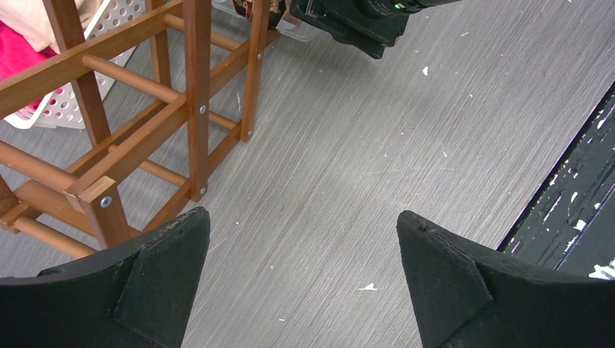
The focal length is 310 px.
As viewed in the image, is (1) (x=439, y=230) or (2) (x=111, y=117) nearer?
(1) (x=439, y=230)

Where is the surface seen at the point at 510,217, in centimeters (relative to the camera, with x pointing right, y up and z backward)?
(24.7, -5.0, -37.6)

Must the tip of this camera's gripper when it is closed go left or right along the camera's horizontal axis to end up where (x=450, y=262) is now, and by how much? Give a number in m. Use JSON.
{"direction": "right", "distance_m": 0.045}

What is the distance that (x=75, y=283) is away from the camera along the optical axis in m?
0.06

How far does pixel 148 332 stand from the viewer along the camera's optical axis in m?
0.09

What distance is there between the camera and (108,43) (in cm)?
24.2

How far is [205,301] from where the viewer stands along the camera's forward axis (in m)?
0.42

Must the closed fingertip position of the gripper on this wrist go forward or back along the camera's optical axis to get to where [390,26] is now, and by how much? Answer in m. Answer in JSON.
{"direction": "forward", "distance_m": 0.113}

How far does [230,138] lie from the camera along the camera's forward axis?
0.39 metres

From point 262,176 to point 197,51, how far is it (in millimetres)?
214

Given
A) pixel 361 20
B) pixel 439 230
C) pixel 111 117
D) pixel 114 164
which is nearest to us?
pixel 439 230

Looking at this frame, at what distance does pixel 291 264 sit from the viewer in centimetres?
40.4

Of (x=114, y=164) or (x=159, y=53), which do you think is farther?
(x=159, y=53)

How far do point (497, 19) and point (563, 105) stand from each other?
130 mm

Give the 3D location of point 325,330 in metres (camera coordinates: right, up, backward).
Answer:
(0.023, -0.197, -0.399)

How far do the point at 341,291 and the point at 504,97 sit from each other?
1.027 ft

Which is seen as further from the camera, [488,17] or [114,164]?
[488,17]

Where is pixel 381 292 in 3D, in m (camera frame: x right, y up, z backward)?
(0.094, -0.146, -0.392)

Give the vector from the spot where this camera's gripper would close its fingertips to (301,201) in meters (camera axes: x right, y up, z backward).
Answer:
(-0.005, -0.015, -0.254)

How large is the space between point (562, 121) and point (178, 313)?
0.45 m

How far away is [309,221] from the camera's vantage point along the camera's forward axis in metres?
0.40

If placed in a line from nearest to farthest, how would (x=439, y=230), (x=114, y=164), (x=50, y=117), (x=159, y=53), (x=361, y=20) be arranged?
(x=439, y=230)
(x=114, y=164)
(x=361, y=20)
(x=159, y=53)
(x=50, y=117)

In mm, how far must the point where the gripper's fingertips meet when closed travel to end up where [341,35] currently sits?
187

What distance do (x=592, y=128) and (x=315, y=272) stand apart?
0.37 meters

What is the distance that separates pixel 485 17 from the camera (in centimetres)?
38.0

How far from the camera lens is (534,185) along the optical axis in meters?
0.37

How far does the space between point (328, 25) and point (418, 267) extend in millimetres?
209
